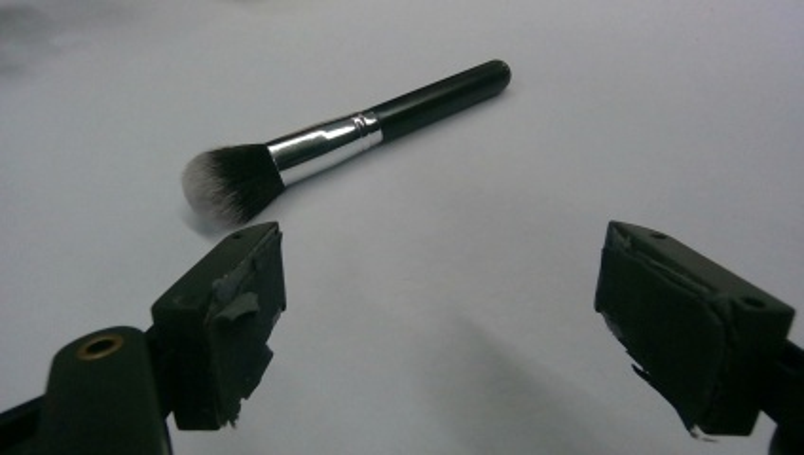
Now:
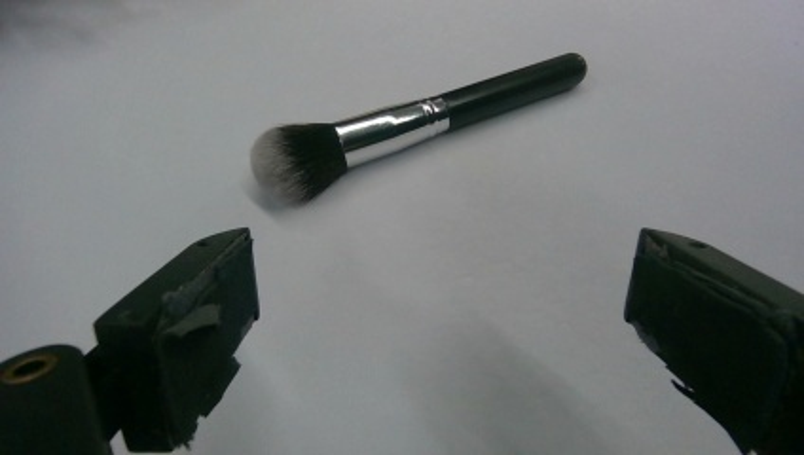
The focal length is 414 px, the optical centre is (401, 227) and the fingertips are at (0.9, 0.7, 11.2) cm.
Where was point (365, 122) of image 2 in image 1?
[297, 139]
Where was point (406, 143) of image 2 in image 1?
[341, 157]
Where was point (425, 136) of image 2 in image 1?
[359, 149]
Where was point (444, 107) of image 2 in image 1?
[376, 119]
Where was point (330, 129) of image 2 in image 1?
[262, 149]
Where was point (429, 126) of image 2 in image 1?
[362, 139]
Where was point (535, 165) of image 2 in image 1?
[470, 168]
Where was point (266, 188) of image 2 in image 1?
[200, 212]
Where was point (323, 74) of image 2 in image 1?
[257, 98]
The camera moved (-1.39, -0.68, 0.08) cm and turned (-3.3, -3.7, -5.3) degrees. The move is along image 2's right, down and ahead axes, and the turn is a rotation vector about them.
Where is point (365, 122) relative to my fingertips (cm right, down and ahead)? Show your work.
Same point in image 1: (297, 139)
Lens distortion: small
Corrected for the turn = (297, 139) rotated by (3.3, 3.7, 5.3) degrees = (333, 107)
Shift in x = 333 - 365 = -32 px
Pixels from centre = 333 - 401 = -68 px
Depth = (focal length * move right - pixels from centre * move ahead) / shift = (414 * (-1.39) - (-68) * 0.08) / (-32) = (-575.46 - (-5.44)) / (-32) = -570.02 / (-32) = 17.8 cm
Right of the camera = (x - centre x) * depth / focal length = (365 - 401) * 17.8 / 414 = -1.5 cm
Down from the camera = (y - centre y) * depth / focal length = (122 - 227) * 17.8 / 414 = -4.5 cm
Offset = (right, down, depth) - fingertips = (-1.5, -4.5, 17.8) - (0.9, 0.7, 11.2) = (-2.4, -5.2, 6.6) cm
Would the fingertips close on that exact spot? no
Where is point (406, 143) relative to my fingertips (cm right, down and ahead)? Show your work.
Same point in image 1: (341, 157)
Lens distortion: small
Corrected for the turn = (341, 157) rotated by (3.3, 3.7, 5.3) degrees = (375, 129)
Shift in x = 375 - 406 = -31 px
Pixels from centre = 375 - 401 = -26 px
Depth = (focal length * move right - pixels from centre * move ahead) / shift = (414 * (-1.39) - (-26) * 0.08) / (-31) = (-575.46 - (-2.08)) / (-31) = -573.38 / (-31) = 18.5 cm
Right of the camera = (x - centre x) * depth / focal length = (406 - 401) * 18.5 / 414 = 0.2 cm
Down from the camera = (y - centre y) * depth / focal length = (143 - 227) * 18.5 / 414 = -3.8 cm
Offset = (right, down, depth) - fingertips = (0.2, -3.8, 18.5) - (0.9, 0.7, 11.2) = (-0.7, -4.5, 7.3) cm
Would the fingertips close on that exact spot? no
